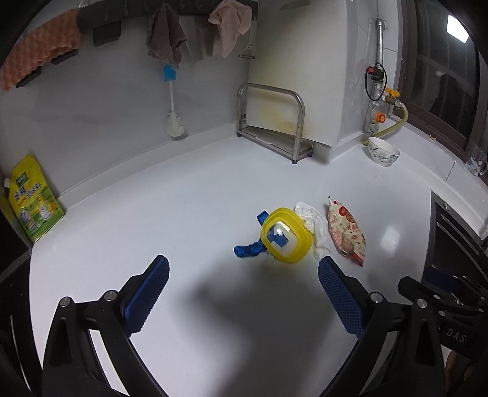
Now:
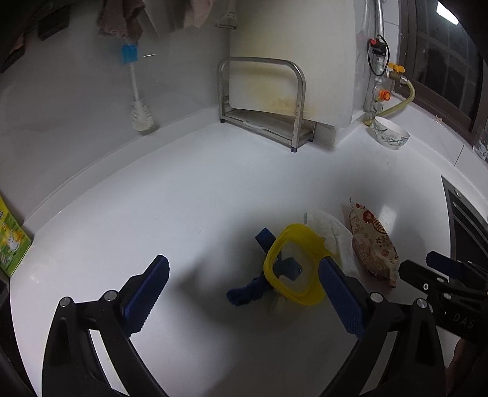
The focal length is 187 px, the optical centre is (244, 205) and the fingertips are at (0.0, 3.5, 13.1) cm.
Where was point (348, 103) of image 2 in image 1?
[337, 126]
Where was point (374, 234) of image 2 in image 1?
[346, 223]
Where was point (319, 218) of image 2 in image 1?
[304, 208]
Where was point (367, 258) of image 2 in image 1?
[340, 241]
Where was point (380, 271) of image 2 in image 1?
[349, 250]
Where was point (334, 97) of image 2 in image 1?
[326, 121]
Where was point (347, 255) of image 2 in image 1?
[322, 236]
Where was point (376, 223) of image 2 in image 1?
[349, 215]
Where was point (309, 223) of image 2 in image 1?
[296, 211]
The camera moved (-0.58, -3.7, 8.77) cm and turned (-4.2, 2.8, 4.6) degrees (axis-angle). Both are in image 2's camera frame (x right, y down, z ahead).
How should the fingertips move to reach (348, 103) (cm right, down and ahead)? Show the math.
Match in image 1: (337, 126)
Lens distortion: too large to triangulate
Depth by eye: about 22.4 cm
Right of the camera: about 16.0 cm
Down from the camera: about -15.7 cm
From the fingertips = (right, down, depth) - fingertips = (16.0, -15.7, 22.4) - (0.0, 3.5, 13.1) = (16.0, -19.2, 9.3) cm
Would closing now pinch that exact spot? no
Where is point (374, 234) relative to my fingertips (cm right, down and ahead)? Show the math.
Match in image 1: (346, 223)
Lens distortion: too large to triangulate
Depth by eye: about 17.9 cm
Right of the camera: about 15.2 cm
Down from the camera: about 3.4 cm
From the fingertips = (right, down, depth) - fingertips = (15.2, 3.4, 17.9) - (0.0, 3.5, 13.1) = (15.2, -0.1, 4.8) cm
Would closing now pinch that exact spot? no
